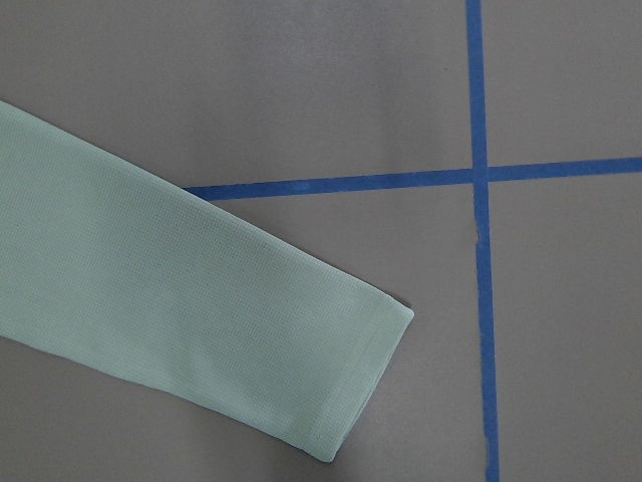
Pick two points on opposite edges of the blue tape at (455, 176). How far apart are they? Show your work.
Real size ≈ 19.0 cm
Edges: (194, 194), (471, 176)
Size in pixels = sqrt((471 - 194)^2 + (194 - 176)^2) = 278 px
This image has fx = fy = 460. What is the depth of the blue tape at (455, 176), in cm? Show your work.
Depth = focal length * real size / size in pixels = 460 * 19.0 / 278 = 31.4 cm
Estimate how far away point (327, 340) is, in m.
0.324
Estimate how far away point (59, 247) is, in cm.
32.4
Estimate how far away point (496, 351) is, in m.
0.324
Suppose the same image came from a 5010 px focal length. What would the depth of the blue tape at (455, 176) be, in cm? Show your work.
Depth = focal length * real size / size in pixels = 5010 * 19.0 / 278 = 342.4 cm
